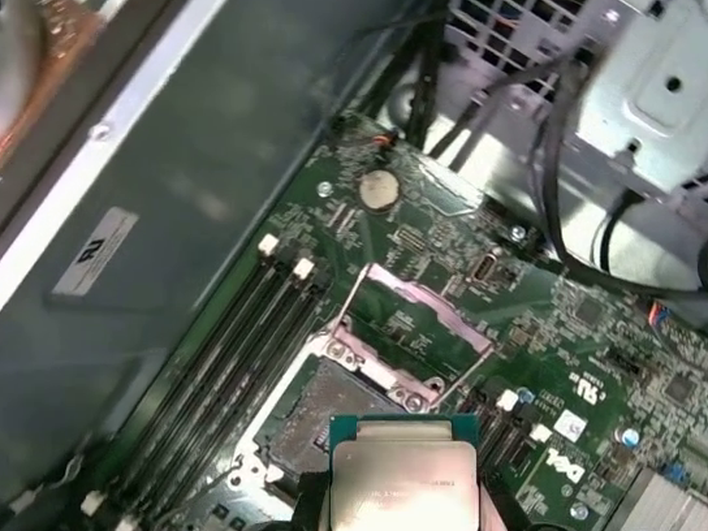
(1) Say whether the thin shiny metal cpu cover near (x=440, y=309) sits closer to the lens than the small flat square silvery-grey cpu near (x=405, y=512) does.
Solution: no
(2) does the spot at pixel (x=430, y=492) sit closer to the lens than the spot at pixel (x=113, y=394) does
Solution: yes
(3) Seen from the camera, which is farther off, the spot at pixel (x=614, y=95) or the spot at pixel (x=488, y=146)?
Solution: the spot at pixel (x=488, y=146)
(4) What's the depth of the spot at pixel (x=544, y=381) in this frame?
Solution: ~25.2 centimetres
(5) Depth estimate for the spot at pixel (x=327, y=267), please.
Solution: ~26.4 centimetres
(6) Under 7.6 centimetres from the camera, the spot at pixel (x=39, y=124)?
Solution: no
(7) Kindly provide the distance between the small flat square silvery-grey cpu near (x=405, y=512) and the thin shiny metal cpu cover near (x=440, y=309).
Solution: ~12.6 centimetres
